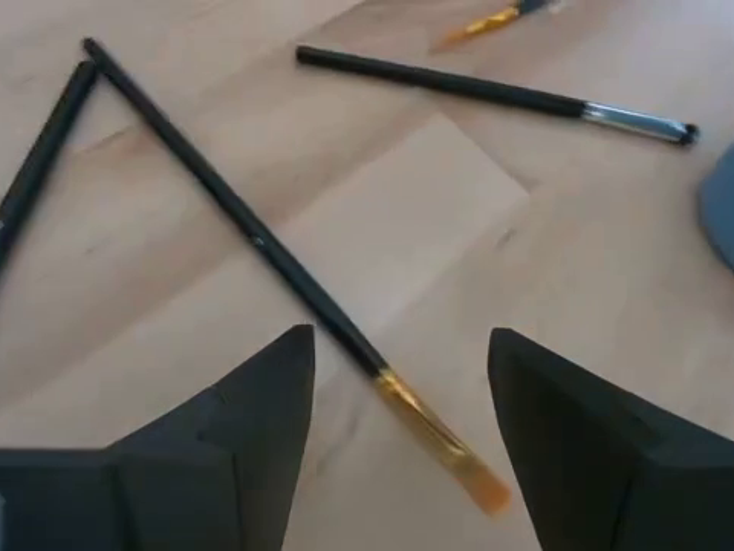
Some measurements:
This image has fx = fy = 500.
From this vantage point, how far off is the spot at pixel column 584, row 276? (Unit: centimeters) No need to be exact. 16 cm
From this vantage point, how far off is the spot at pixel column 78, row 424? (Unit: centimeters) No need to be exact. 11 cm
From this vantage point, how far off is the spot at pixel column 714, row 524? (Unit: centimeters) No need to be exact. 5 cm
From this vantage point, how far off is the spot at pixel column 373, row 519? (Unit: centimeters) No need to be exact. 12 cm
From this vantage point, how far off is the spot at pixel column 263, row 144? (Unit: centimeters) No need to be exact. 15 cm
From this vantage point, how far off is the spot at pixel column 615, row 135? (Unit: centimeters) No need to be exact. 19 cm
